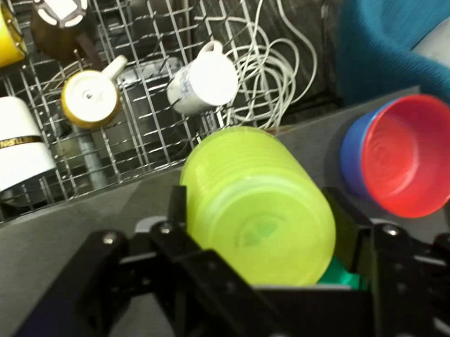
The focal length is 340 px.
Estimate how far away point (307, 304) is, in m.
0.088
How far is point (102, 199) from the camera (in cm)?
32.4
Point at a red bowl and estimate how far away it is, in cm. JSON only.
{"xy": [418, 154], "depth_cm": 38.3}
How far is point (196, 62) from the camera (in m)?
0.510
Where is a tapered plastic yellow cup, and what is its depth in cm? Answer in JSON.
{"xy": [258, 206], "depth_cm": 13.6}
